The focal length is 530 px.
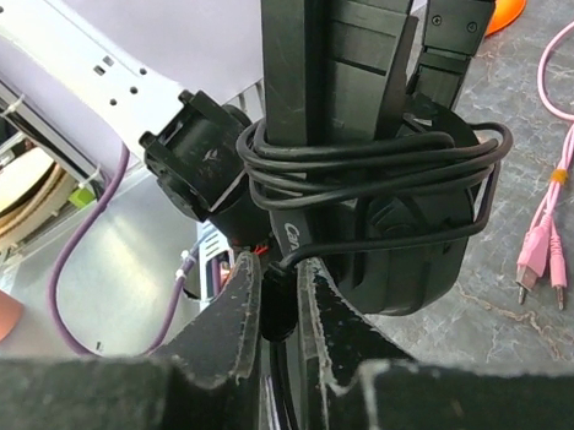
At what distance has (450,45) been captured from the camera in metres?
0.23

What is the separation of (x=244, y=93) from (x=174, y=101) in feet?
1.15

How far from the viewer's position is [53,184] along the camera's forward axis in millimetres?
790

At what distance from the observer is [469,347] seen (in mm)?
331

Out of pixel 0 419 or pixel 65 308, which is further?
pixel 65 308

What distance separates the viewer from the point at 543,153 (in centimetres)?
39.3

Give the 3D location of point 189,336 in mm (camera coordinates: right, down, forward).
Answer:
(-16, 20, 88)

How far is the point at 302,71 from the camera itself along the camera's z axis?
0.486ft

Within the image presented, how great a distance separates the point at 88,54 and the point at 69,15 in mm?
37

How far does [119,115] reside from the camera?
16.05 inches

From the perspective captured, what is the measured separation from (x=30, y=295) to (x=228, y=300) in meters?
0.71

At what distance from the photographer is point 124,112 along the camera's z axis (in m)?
0.41

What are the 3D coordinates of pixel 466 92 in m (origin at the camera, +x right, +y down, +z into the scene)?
(0.166, -0.114, 0.487)

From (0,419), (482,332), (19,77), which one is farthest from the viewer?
(19,77)

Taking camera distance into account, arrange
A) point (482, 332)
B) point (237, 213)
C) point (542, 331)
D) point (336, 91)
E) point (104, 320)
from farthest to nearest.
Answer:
point (104, 320) > point (237, 213) > point (482, 332) > point (542, 331) > point (336, 91)

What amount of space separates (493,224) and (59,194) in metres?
0.65

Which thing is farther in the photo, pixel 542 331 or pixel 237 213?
pixel 237 213

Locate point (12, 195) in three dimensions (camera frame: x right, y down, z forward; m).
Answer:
(-0.413, -0.030, 0.795)

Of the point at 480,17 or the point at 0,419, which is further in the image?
the point at 480,17

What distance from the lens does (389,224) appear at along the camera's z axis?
159 mm

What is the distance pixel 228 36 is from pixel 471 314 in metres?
0.51

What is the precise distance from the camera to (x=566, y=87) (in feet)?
1.39

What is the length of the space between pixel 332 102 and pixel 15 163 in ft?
2.84
